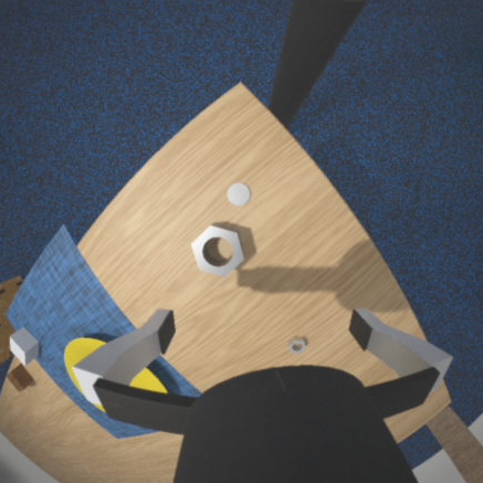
fingertip-nearest of the nut located at (211,262), the coin:
the nut
pixel (293,158) lateral side vs the fingertips:
right
claw alignment to the cube located at (24,346):
left by 0.341 m, then down by 0.128 m
Own-frame vertical gripper shift toward pixel (293,158):
up
Aim at the nut located at (296,347) image vertical direction:
down
the nut located at (296,347) left/right from fingers:
right by 0.041 m
jaw alignment to pixel (145,434):
left by 0.179 m, then down by 0.299 m
